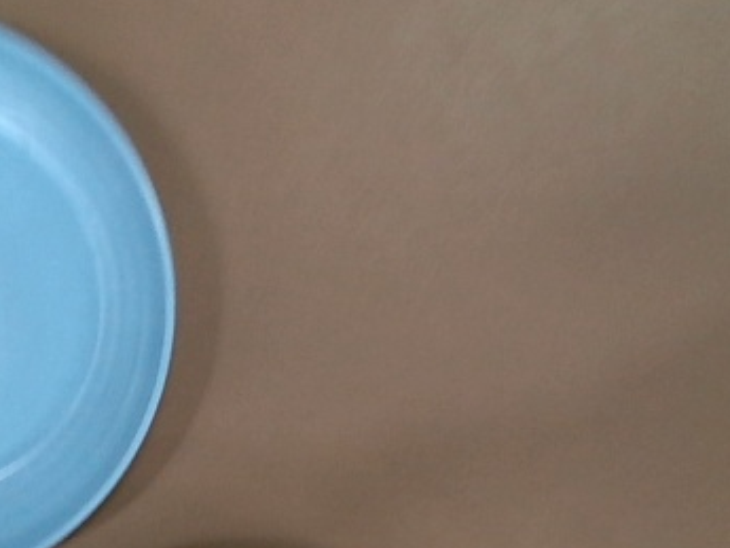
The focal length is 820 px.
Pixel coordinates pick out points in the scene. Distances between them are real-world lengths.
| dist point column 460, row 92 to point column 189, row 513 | 18 centimeters |
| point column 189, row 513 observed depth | 29 centimeters |
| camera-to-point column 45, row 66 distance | 27 centimeters |
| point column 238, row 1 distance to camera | 30 centimeters |
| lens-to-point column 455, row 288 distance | 30 centimeters |
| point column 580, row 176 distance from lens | 31 centimeters |
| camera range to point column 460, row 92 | 31 centimeters |
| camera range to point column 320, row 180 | 30 centimeters |
